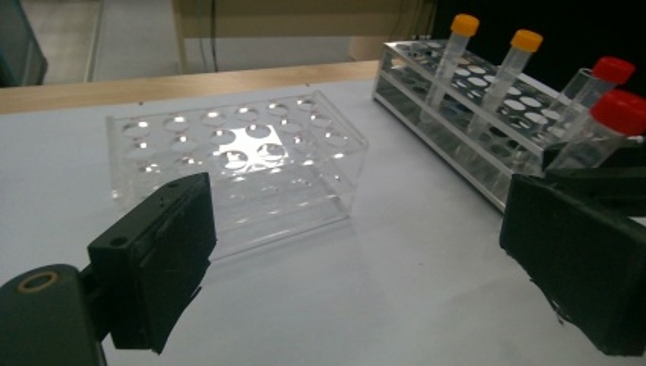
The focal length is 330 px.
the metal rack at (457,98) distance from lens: 30.8 centimeters
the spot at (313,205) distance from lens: 25.0 centimeters
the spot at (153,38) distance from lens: 221.4 centimeters
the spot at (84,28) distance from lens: 218.9 centimeters
